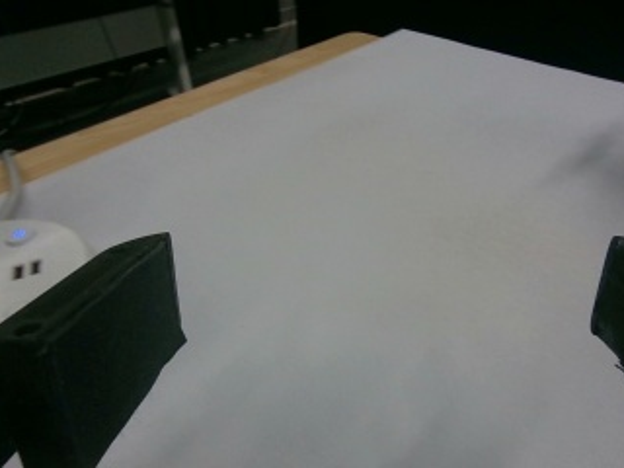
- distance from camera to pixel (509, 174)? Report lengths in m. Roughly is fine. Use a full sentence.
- Pixel (509, 174) appears at a camera distance of 0.36 m.
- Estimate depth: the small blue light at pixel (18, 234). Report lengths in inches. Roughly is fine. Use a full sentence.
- The estimated depth of the small blue light at pixel (18, 234) from the camera is 11 in.
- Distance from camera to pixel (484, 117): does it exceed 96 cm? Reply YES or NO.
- NO
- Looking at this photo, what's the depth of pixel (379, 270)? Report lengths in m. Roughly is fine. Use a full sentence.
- The camera sees pixel (379, 270) at a depth of 0.28 m.
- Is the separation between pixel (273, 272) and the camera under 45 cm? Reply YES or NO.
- YES
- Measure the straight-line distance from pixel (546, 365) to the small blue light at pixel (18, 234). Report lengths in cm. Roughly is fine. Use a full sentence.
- The Euclidean distance from pixel (546, 365) to the small blue light at pixel (18, 234) measures 32 cm.
